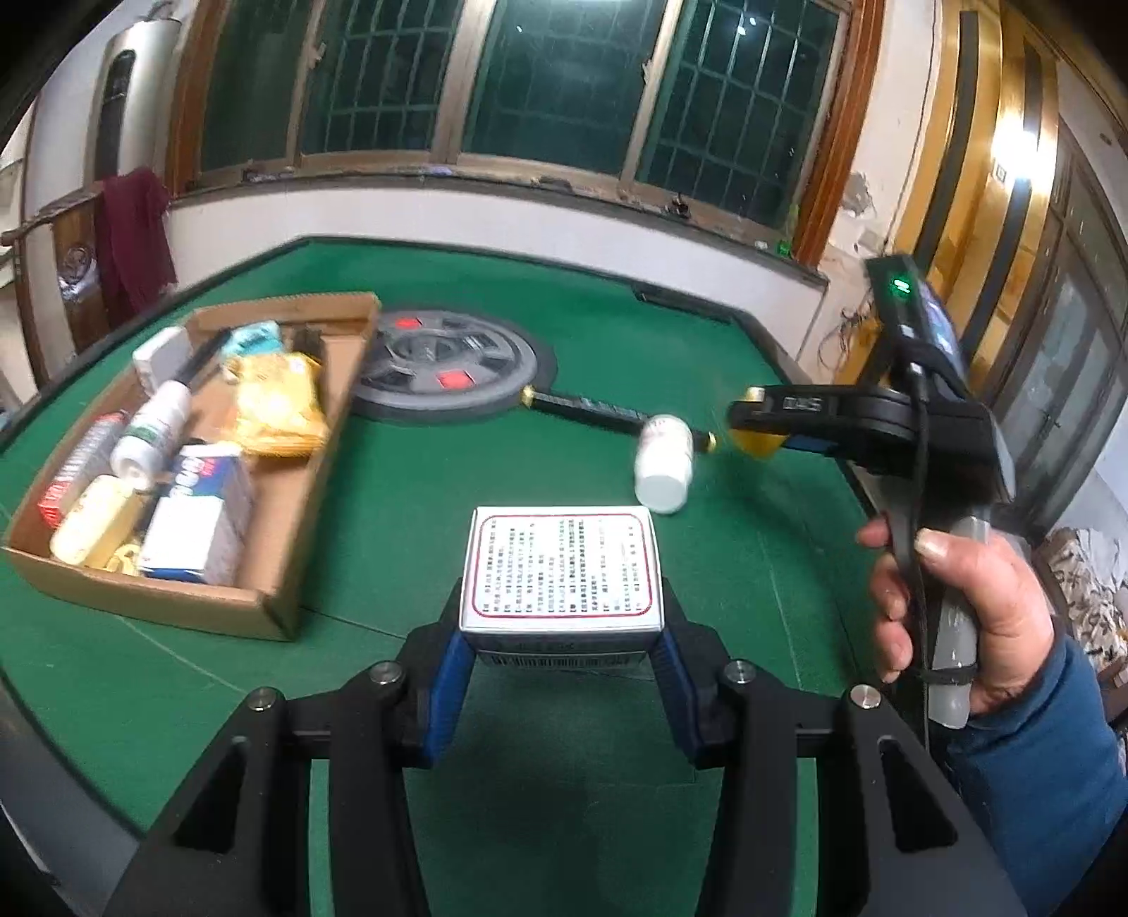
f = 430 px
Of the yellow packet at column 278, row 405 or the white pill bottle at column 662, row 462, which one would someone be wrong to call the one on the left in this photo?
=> The white pill bottle
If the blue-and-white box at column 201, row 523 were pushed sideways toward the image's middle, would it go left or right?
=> Right
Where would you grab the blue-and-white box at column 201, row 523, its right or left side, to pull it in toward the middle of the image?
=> Right
